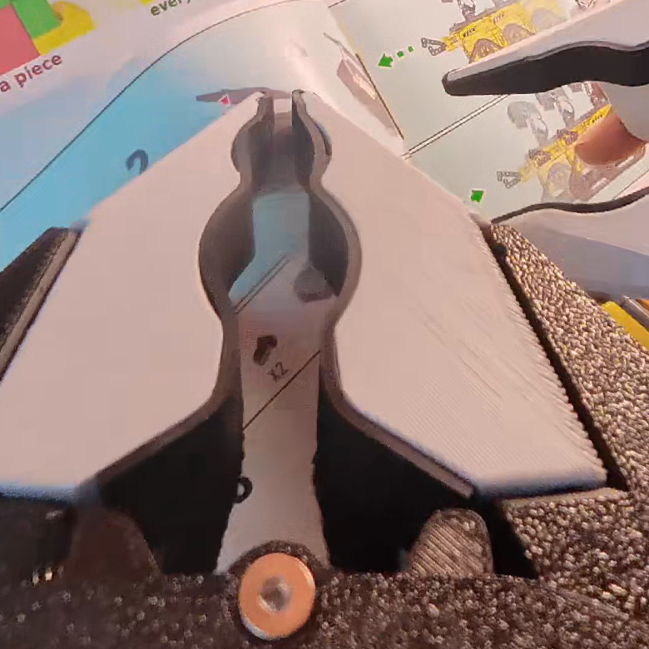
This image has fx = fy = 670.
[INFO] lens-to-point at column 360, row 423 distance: 75 mm
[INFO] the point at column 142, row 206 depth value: 98 mm
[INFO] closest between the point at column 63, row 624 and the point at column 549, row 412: the point at column 63, row 624
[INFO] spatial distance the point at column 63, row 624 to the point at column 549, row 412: 50 mm
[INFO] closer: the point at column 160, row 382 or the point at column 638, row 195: the point at column 160, row 382
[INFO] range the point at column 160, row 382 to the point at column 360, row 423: 22 mm
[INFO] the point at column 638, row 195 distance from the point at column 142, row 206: 113 mm
